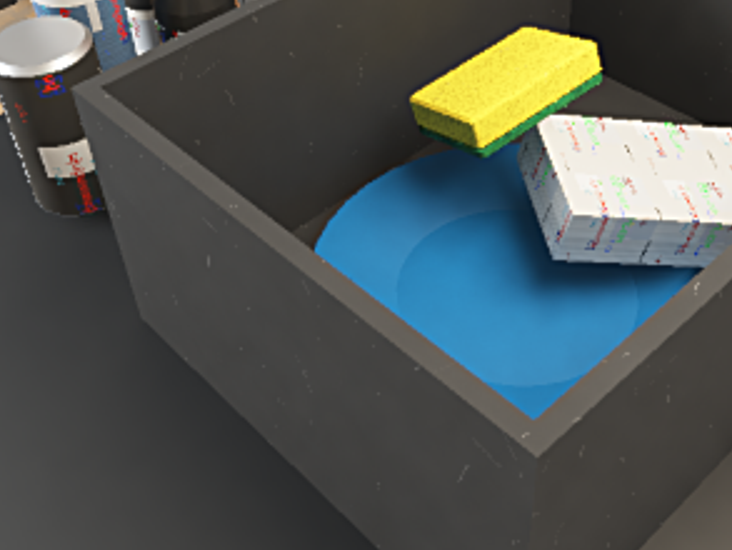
In this image, the depth of the can @ (48, 111) is roughly 616 mm.
Looking through the camera, the box @ (653, 188) is about 566 mm away.
The distance from the camera to the sponge @ (505, 91) is 572 mm.
For the point at (673, 98) versus the point at (271, 181), the deeper object is the point at (673, 98).
The estimated depth of the point at (730, 73) from the camera is 668 mm.
Looking at the point at (713, 21) and the point at (296, 446), what sits nearer the lens is the point at (296, 446).
